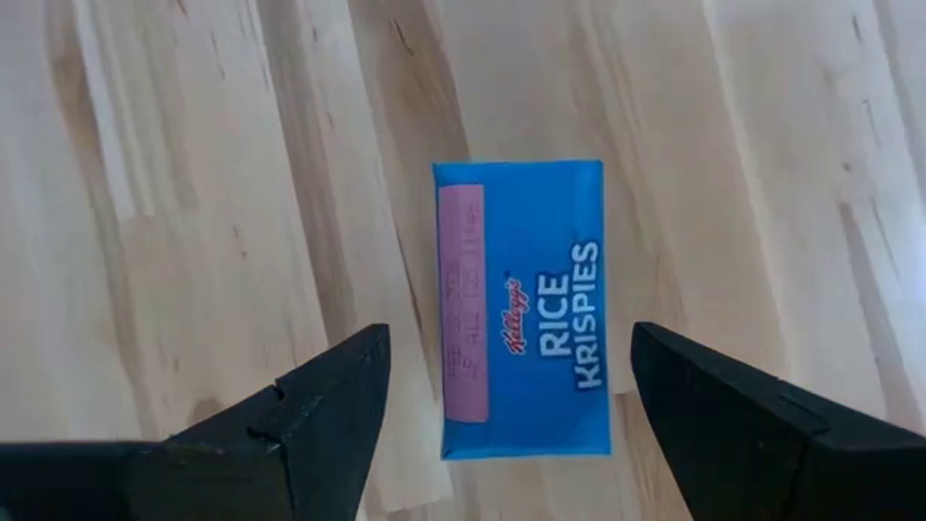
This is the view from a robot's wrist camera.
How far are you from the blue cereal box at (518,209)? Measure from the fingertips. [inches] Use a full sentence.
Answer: The distance from the fingertips to the blue cereal box is 1.2 inches.
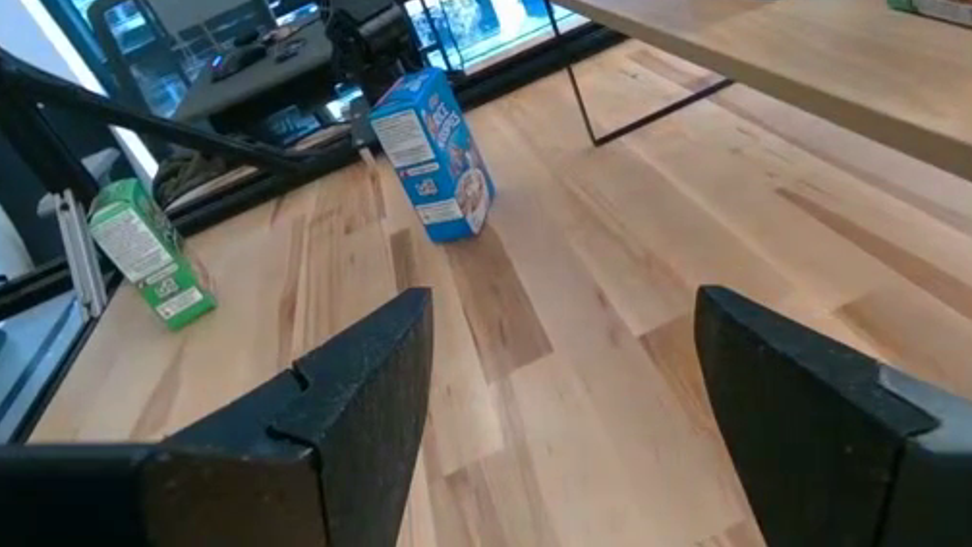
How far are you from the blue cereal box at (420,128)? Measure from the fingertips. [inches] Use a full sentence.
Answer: The distance from the fingertips to the blue cereal box at (420,128) is 14.5 inches.
